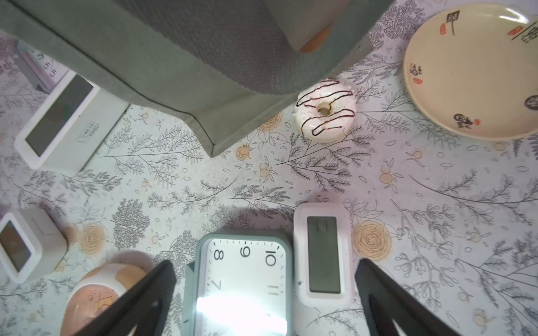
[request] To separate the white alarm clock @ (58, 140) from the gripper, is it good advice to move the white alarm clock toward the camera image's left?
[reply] Yes.
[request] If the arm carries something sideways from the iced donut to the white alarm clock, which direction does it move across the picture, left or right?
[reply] Left.
